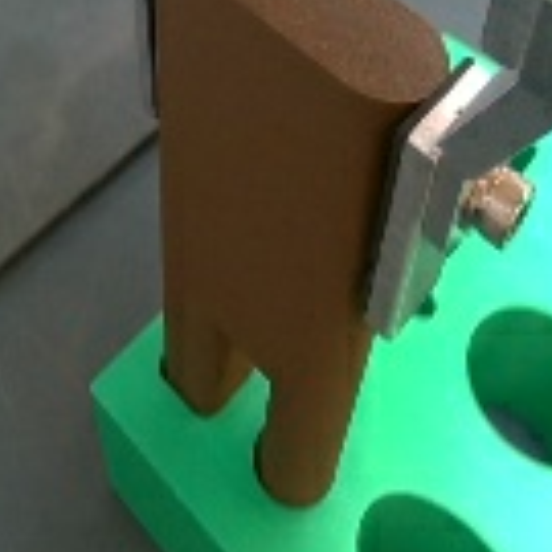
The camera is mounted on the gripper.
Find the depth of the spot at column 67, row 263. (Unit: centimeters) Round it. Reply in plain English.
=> I'd say 31 cm.
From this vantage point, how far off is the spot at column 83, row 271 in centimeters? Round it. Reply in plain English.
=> The camera is 31 cm from the spot at column 83, row 271.
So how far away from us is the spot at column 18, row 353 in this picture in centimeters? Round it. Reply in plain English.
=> 28 cm, roughly.
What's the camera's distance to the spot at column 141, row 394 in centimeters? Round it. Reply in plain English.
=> About 22 cm.
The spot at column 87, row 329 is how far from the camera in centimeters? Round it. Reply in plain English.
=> Roughly 29 cm from the viewpoint.
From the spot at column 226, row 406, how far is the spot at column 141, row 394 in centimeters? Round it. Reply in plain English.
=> About 3 cm, straight-line.
